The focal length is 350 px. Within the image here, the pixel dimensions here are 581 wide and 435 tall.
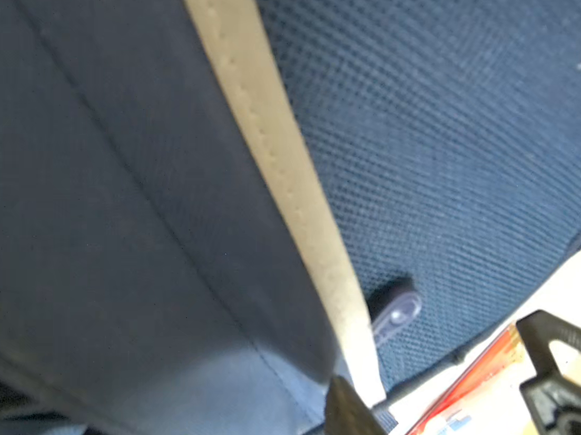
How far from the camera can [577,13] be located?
0.07m

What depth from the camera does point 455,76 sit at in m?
0.07

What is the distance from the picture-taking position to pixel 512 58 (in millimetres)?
70

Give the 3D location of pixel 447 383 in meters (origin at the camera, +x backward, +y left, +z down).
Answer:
(-0.346, -0.135, 0.136)

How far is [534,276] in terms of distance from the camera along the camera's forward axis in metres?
0.15

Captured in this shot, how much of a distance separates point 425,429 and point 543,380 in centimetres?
21.0

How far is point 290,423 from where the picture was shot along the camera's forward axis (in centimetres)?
12.1

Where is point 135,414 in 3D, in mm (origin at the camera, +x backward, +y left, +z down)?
(-73, 33, 39)

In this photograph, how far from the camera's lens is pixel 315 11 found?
0.172 ft

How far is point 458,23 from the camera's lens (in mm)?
61

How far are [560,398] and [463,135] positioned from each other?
152 mm

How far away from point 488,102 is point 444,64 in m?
0.01

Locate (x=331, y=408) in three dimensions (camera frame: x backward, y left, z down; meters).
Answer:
(-0.092, -0.009, 0.044)

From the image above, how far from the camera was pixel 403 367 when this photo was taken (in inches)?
5.79

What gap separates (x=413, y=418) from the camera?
1.107 feet

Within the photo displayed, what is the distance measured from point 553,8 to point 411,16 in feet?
0.10
